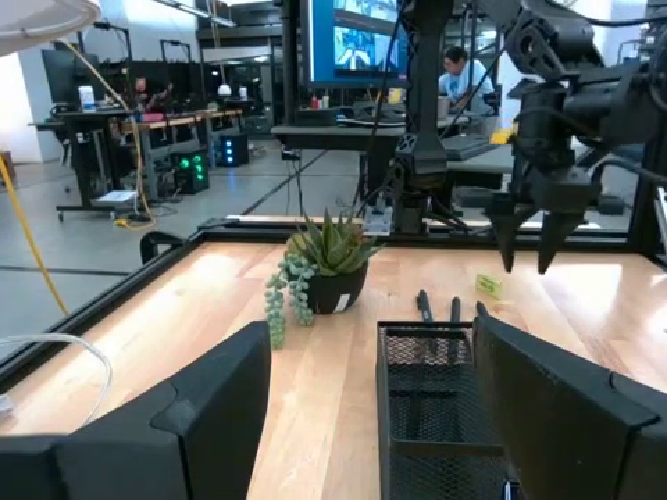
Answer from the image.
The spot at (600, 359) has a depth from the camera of 0.4 m.
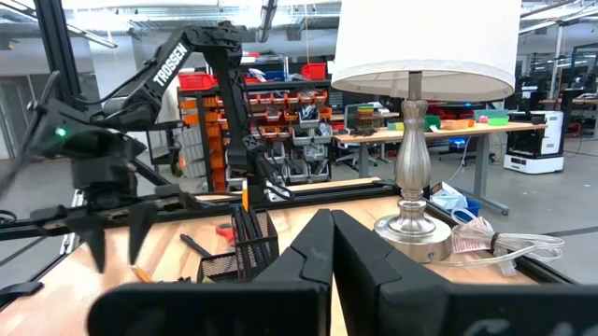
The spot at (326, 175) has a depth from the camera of 2.4 m.
